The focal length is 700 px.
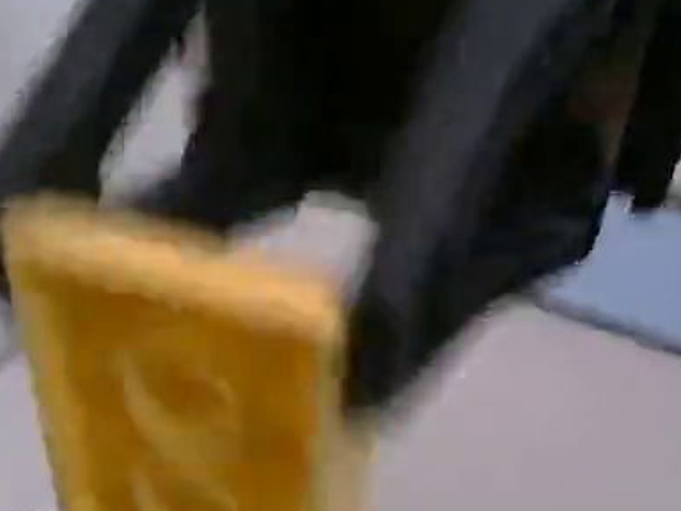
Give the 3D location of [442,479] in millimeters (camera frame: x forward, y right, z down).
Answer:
(397, 60, 132)

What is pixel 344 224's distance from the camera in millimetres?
642

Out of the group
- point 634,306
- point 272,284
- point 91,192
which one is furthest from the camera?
point 634,306

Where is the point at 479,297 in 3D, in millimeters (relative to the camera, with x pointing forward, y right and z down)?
(90, 18, 5)

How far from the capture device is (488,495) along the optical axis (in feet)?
1.275

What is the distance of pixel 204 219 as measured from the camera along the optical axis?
0.349 ft

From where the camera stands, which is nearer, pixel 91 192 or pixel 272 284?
pixel 272 284

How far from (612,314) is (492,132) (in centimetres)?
52.3

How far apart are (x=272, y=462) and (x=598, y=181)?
7.7 centimetres

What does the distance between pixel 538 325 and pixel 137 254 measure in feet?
1.679

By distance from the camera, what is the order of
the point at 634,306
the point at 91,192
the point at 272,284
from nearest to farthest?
the point at 272,284 → the point at 91,192 → the point at 634,306

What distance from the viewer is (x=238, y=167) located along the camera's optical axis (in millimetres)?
123

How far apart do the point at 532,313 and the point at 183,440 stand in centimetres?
51.7

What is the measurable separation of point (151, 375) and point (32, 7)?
426 mm

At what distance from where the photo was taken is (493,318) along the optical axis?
54.0 centimetres

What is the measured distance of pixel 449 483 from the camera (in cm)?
39.5

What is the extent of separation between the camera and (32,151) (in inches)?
2.75

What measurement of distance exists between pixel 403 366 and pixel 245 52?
68 millimetres

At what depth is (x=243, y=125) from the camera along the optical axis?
121 millimetres

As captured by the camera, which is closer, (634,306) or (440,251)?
(440,251)

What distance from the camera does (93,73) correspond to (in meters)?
0.075

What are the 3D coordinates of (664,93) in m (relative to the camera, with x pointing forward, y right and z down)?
(0.124, 0.059, -0.030)

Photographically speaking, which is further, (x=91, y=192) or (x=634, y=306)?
(x=634, y=306)
